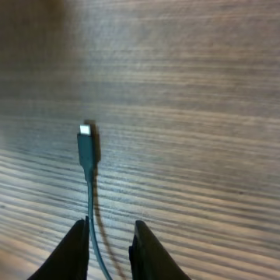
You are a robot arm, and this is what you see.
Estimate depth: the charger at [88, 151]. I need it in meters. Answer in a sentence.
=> The depth is 0.170 m.
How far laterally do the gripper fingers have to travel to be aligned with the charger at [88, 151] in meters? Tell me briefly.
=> Estimate: 0.016 m left.
